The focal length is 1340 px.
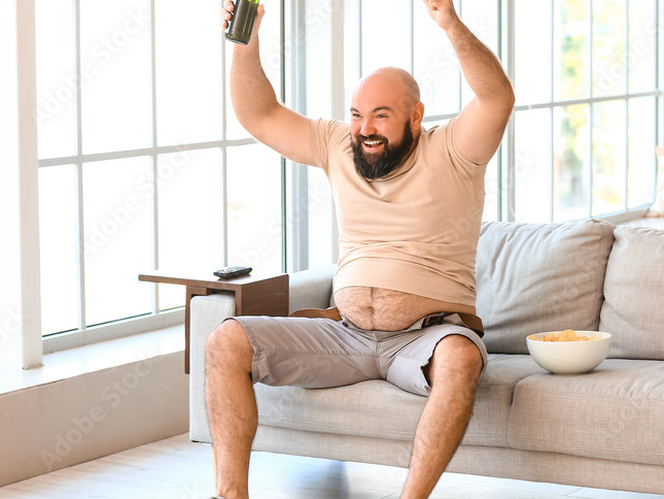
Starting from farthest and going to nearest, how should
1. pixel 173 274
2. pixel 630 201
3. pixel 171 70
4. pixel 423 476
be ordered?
pixel 630 201
pixel 171 70
pixel 173 274
pixel 423 476

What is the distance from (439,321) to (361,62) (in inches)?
82.3

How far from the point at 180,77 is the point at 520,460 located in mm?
1995

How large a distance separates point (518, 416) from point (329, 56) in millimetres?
2088

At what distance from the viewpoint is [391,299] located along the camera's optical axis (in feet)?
11.4

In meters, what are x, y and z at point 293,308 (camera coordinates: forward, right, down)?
(3.93, -0.11, 0.17)

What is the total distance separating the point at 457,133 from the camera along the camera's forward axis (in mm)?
3476

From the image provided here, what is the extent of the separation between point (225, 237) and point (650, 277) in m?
1.72

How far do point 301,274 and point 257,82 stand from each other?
68 cm

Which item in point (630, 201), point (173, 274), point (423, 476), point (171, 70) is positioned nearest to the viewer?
point (423, 476)

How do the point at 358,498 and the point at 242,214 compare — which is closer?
the point at 358,498

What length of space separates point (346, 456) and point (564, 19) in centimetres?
360

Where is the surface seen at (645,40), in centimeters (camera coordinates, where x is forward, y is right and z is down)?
(724, 170, -113)

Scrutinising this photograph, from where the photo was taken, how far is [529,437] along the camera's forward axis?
331cm

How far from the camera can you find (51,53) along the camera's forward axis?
4.23 meters

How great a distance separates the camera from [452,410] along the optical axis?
3.20 m

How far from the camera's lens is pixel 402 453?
3463 millimetres

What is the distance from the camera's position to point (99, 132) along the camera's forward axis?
4.41 m

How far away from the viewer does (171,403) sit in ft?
14.6

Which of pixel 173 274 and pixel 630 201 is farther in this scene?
pixel 630 201

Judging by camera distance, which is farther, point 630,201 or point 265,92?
point 630,201

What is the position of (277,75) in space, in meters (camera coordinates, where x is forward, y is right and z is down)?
(5.09, -0.21, -0.66)

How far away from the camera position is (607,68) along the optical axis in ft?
22.7
